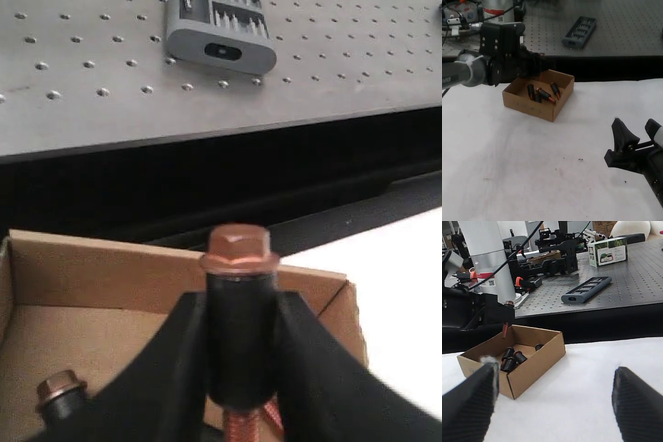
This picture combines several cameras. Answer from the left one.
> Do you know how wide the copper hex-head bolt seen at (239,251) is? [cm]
1.5 centimetres
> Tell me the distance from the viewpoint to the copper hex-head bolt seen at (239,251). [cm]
10.5 centimetres
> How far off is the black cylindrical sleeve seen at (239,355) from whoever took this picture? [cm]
10.5 centimetres
